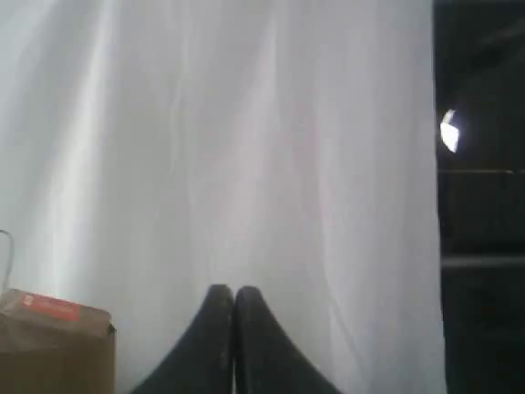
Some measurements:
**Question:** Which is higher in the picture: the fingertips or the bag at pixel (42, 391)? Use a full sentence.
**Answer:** The fingertips are higher in the picture.

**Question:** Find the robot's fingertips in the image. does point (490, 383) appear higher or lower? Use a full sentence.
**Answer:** Point (490, 383) is lower in the image.

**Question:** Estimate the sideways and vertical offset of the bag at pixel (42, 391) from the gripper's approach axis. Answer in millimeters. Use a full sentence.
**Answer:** The sideways and vertical offset from the gripper's axis to the bag at pixel (42, 391) is 161 millimeters to the left and 219 millimeters down.

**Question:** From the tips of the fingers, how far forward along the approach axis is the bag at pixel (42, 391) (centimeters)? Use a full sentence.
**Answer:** Along where the gripper points, the separation between its tips and the bag at pixel (42, 391) is 21 centimeters.

